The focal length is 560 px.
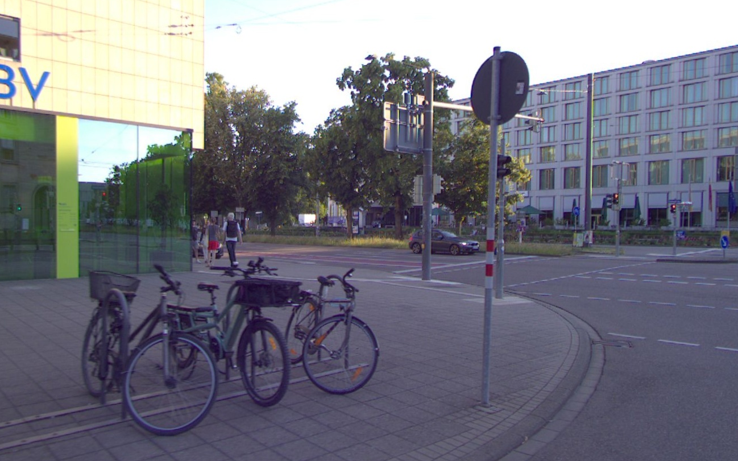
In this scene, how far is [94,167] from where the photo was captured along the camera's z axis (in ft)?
59.3

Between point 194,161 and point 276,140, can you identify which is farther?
point 194,161

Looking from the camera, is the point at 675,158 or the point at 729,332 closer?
the point at 729,332

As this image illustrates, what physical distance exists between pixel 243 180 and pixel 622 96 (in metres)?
53.7

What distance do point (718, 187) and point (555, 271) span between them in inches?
2598

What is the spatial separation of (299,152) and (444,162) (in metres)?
17.5

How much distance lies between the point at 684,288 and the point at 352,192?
1612 inches

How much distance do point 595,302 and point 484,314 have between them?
3.86 metres

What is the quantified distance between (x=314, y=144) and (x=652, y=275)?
133 ft

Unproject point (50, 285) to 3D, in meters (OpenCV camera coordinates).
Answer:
(-6.50, 1.08, 10.80)

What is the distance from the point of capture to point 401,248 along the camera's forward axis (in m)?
36.9

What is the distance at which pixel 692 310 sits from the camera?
1155 cm

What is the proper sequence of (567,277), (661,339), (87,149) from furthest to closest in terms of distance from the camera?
(567,277) > (87,149) > (661,339)

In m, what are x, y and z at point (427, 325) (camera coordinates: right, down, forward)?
(0.82, 1.32, 8.30)

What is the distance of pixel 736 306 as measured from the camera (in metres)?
12.1

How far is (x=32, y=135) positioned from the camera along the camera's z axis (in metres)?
12.3

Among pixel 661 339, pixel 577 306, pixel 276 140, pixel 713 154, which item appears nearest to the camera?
pixel 661 339

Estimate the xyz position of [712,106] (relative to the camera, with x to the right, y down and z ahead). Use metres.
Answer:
(42.01, -14.82, 76.22)

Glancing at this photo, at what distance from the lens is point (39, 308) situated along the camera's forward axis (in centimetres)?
815

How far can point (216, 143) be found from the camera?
2615 inches

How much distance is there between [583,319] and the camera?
401 inches

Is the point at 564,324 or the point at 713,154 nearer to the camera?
the point at 564,324

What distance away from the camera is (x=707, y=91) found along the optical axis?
7685 centimetres
